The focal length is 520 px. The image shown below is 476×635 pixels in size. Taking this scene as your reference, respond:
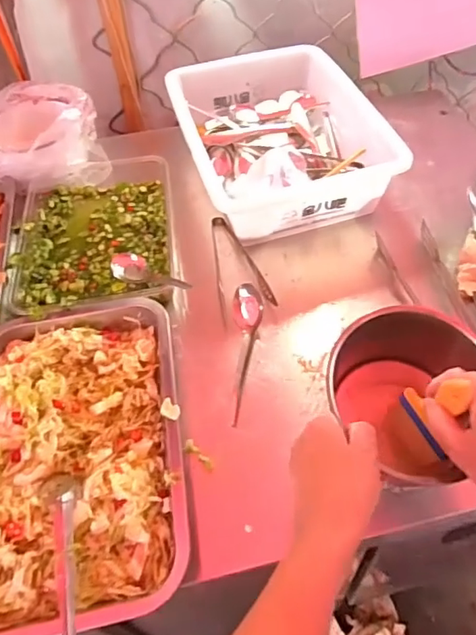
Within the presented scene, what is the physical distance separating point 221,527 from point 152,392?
15.2cm

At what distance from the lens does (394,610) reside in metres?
1.203

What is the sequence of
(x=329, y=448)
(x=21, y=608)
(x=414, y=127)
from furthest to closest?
(x=414, y=127) → (x=21, y=608) → (x=329, y=448)

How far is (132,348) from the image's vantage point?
2.058 feet

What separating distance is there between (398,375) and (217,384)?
204mm

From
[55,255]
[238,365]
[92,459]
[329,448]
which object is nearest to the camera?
[329,448]

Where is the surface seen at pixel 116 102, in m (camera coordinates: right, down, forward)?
(-0.241, -0.428, 0.973)

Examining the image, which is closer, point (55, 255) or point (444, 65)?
point (55, 255)

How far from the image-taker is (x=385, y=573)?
118.8 centimetres

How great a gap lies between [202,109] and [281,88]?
0.509 feet

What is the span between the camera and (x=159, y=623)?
1.044 m

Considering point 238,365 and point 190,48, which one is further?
point 190,48

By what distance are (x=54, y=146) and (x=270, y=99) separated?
0.376m

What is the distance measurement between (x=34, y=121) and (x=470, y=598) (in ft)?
4.226

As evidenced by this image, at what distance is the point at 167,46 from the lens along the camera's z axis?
892 millimetres

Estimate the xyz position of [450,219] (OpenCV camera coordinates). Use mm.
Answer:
(319, -150, 744)

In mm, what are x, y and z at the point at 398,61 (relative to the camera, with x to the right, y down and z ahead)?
(298, -474, 877)

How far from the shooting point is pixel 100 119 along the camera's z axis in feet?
3.255

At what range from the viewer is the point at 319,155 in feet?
2.545

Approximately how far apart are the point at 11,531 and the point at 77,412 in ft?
0.405

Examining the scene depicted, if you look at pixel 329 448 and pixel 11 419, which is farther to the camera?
pixel 11 419

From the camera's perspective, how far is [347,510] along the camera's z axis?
0.383 meters

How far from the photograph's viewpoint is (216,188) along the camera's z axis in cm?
66.6
